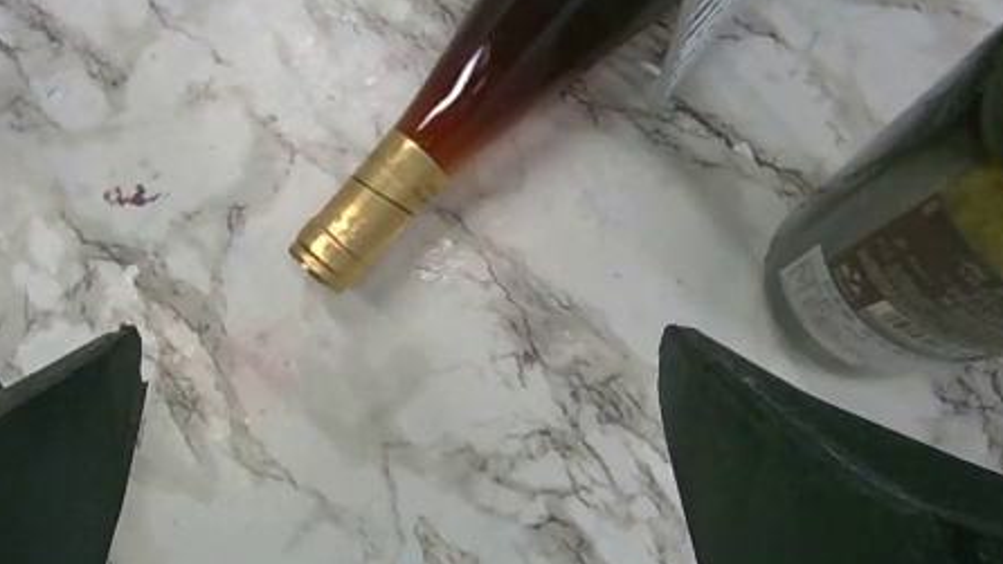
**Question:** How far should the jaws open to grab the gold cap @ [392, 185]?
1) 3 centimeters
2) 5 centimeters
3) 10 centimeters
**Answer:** 1

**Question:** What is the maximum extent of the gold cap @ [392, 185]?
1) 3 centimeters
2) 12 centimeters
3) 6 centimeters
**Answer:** 3

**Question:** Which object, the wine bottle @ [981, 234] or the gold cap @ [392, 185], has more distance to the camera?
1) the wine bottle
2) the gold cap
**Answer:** 2

